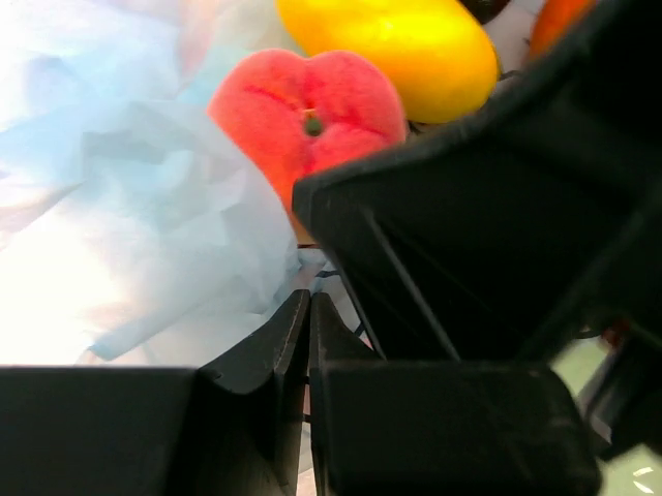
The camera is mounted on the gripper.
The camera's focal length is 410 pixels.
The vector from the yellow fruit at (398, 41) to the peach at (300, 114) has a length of 6.7 cm.
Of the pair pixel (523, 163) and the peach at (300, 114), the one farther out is the peach at (300, 114).
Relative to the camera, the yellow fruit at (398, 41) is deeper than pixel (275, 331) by 8.6 cm.
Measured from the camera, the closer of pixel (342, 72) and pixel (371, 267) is pixel (371, 267).
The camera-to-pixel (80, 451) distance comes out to 3.1 cm.
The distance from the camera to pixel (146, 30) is 20.0 cm.
